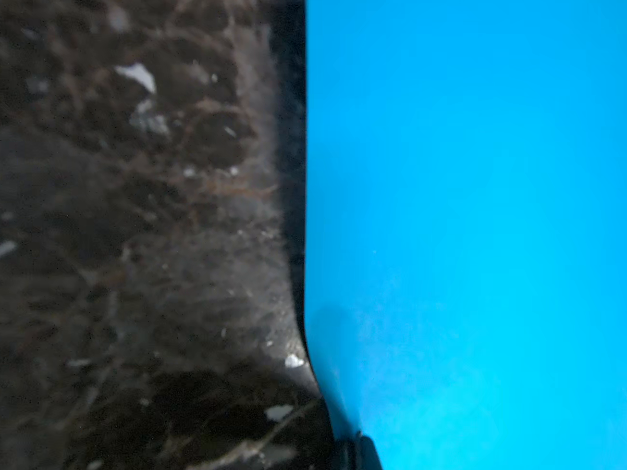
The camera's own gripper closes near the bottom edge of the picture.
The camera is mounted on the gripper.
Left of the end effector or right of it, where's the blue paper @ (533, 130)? right
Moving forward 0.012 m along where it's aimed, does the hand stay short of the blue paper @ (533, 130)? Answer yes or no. yes
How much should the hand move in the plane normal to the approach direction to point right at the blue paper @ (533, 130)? 0.048 m to the right and 0.080 m up
